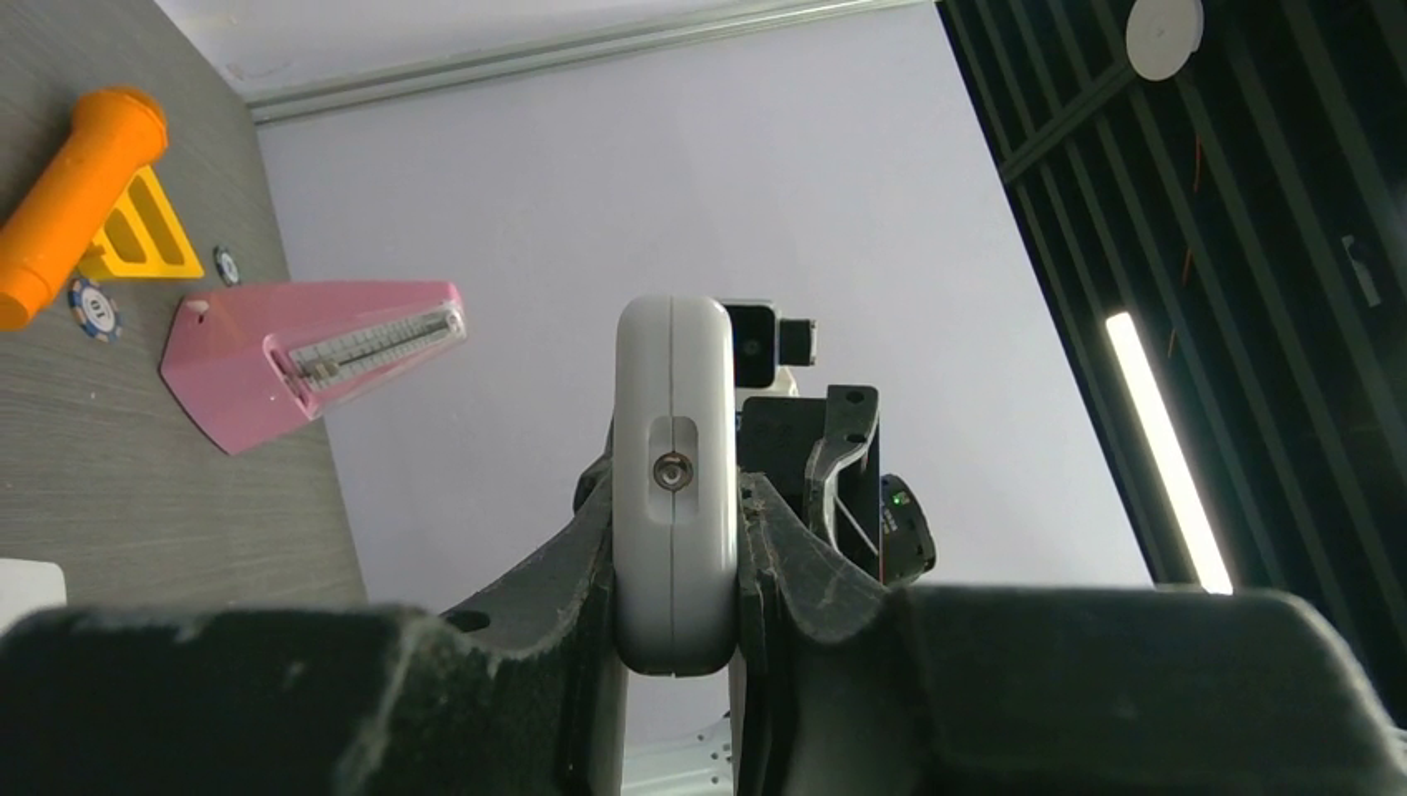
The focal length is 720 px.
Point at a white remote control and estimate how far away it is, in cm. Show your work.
Position in the image: (676, 443)
Endpoints: (674, 297), (674, 674)
Apparent span = 674 - 297 = 377 px
Physical span ≈ 5.2 cm
Distance from the camera = focal length * physical span / apparent span = 720 * 5.2 / 377 = 9.9 cm
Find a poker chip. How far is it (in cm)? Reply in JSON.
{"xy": [90, 302], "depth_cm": 43.0}
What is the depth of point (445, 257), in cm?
87.3
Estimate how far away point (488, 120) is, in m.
0.91
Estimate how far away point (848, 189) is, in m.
0.96
